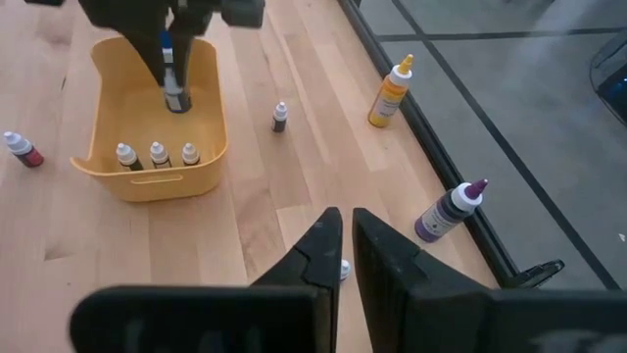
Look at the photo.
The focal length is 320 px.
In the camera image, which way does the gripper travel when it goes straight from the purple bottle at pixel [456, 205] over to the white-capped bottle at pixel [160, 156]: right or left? left
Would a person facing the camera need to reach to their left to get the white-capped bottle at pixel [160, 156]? no
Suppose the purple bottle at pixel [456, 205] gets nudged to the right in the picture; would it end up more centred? no
